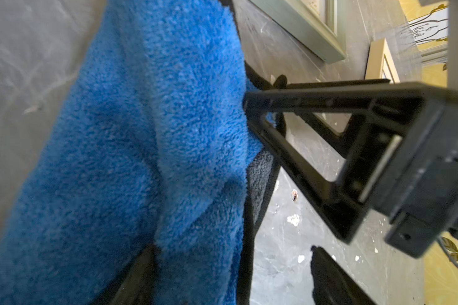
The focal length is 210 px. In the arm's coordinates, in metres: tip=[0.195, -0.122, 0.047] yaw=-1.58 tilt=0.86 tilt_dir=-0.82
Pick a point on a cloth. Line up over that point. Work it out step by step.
Cloth: pixel (140, 137)
Going straight down, the gripper lands at: (186, 234)
Offset right in the picture ≈ -0.033 m
Offset up in the picture ≈ 0.053 m
Picture right, in the arm's axes = (cos(yaw), sin(yaw)) = (cos(-1.58), sin(-1.58)) = (-0.009, -1.000)
Picture up, in the arm's axes = (-sin(yaw), cos(yaw)) = (1.000, -0.009)
Move = offset right × picture right + offset up × picture up = -0.033 × (-0.009, -1.000) + 0.053 × (1.000, -0.009) = (0.053, 0.033) m
Target = tip + move = (0.195, -0.122) + (0.053, 0.033) = (0.248, -0.089) m
Distance to move = √(0.053² + 0.033²) = 0.062 m
Lined up before moving (within 0.02 m)? 0.062 ≥ 0.02, so no
